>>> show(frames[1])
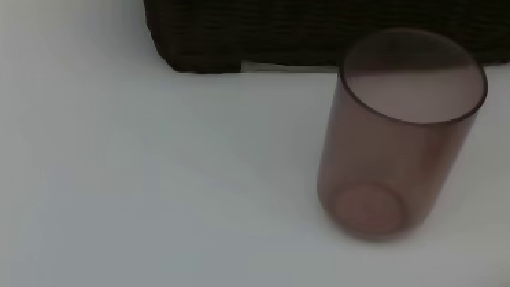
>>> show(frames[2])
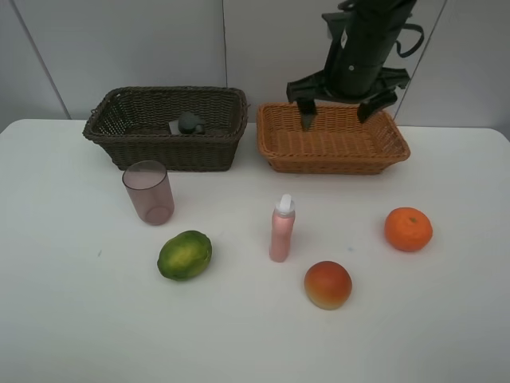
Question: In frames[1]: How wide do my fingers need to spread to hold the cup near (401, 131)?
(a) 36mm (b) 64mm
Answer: (b) 64mm

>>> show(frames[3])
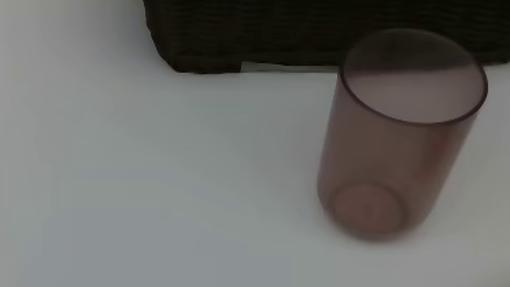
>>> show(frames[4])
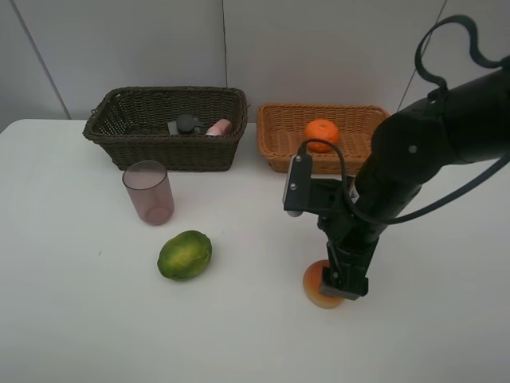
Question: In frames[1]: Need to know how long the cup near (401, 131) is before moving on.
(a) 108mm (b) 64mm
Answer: (a) 108mm

